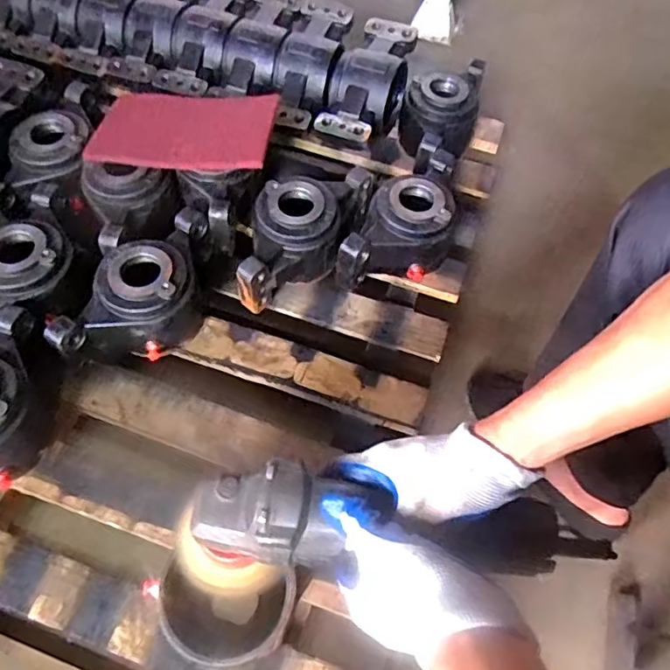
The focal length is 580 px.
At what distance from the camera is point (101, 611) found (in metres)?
0.563

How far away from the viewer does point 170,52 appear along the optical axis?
904mm

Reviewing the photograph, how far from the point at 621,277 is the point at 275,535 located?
31.2cm

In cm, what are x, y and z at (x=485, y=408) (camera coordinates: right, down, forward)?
(20.3, 10.0, 78.9)

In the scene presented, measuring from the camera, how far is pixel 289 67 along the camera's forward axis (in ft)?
2.868

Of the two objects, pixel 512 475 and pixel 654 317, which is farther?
pixel 512 475

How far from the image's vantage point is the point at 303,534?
1.375ft

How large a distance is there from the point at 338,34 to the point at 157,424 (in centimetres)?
66.7

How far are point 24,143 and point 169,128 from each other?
18.3 cm

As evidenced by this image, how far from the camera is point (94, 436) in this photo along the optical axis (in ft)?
2.467

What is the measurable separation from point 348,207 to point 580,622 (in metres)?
0.573

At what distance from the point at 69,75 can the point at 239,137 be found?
1.303 ft

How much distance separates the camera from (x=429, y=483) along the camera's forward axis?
15.57 inches

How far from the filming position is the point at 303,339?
86.9cm

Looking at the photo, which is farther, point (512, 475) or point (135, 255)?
point (135, 255)

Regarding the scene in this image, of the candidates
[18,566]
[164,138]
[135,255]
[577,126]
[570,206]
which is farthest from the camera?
[577,126]

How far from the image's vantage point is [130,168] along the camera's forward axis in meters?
0.732

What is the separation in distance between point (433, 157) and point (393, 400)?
13.70 inches

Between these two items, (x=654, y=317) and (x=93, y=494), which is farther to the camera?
(x=93, y=494)

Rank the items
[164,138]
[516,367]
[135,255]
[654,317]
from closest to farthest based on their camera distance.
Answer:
[654,317], [135,255], [164,138], [516,367]

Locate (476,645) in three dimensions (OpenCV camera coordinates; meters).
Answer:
(0.070, 0.155, 0.291)

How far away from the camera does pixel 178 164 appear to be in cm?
72.8

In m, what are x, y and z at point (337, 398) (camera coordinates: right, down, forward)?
(0.003, 0.075, 0.692)
